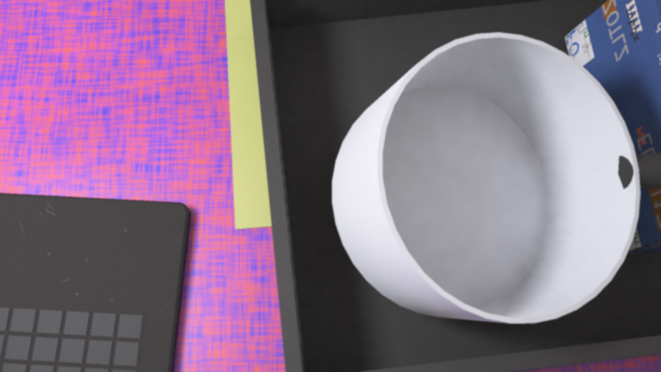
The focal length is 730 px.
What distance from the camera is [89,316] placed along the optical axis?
518mm

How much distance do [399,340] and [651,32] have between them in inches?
10.72

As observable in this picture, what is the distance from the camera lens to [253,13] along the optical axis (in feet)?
1.696

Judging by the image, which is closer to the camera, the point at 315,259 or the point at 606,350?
the point at 606,350

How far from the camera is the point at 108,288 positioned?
52.4cm

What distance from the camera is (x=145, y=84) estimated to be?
58.5 cm

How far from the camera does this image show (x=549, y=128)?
0.506 m

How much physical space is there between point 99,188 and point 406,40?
26.8 centimetres

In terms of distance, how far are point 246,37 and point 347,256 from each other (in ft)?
0.653

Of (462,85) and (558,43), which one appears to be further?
(558,43)

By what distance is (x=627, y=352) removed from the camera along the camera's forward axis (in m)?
0.449

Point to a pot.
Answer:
(490, 184)

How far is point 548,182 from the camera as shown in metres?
0.528

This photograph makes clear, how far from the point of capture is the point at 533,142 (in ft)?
1.737

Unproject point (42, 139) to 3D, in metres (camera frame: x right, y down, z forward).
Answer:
(-0.225, -0.037, 0.571)

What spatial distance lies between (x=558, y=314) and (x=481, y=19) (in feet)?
0.910

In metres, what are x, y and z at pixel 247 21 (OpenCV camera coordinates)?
(-0.068, -0.135, 0.599)

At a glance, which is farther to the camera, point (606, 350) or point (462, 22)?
point (462, 22)
